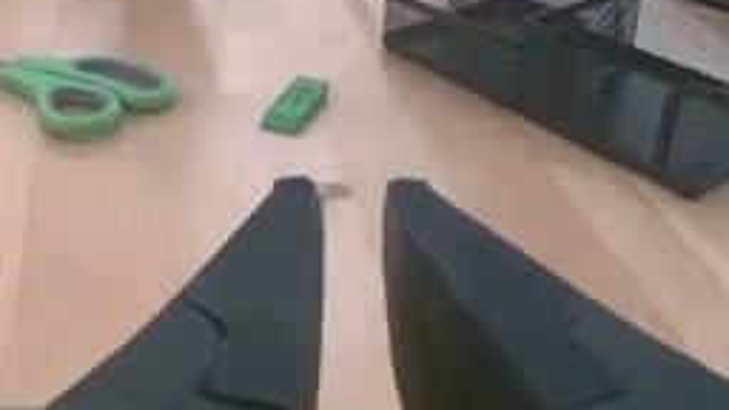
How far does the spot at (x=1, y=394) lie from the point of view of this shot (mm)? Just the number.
312
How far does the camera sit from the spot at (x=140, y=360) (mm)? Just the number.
65
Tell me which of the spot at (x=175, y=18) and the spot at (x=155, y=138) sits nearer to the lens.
spot at (x=155, y=138)
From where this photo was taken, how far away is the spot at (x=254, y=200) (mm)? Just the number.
417
